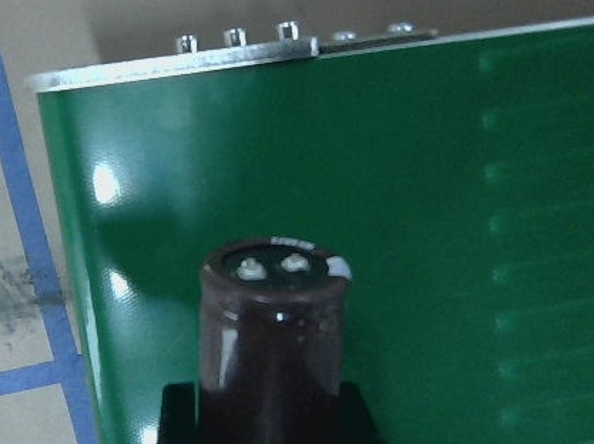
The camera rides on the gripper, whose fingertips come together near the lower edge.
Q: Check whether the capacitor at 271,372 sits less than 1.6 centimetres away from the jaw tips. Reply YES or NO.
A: NO
